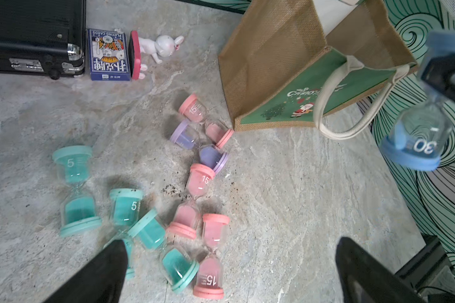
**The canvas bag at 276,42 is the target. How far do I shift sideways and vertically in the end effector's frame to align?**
right 7.2 cm, up 5.0 cm

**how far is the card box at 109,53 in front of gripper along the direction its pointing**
31.7 cm

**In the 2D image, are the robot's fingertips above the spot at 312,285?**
yes

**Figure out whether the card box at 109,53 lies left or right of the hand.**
left

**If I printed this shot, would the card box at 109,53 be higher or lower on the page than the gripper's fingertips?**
higher

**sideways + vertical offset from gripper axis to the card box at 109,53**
left 21.0 cm, up 3.0 cm

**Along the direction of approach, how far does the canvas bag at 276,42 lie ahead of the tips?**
28.6 cm

